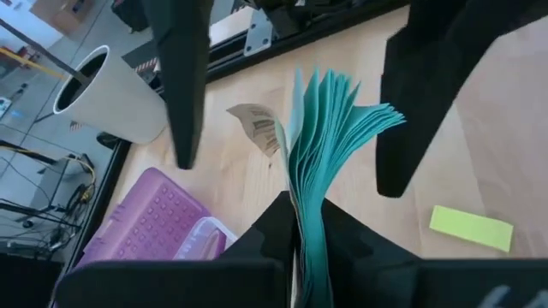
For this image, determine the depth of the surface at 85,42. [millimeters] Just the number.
4924

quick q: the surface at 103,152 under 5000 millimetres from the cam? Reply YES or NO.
YES

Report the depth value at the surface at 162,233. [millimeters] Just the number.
357

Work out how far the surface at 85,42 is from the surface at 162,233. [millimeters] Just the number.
6022

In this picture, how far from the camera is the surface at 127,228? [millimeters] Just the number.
379

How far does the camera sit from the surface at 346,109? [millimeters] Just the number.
85

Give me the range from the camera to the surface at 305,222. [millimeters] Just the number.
79

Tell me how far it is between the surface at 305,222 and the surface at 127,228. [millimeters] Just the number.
377

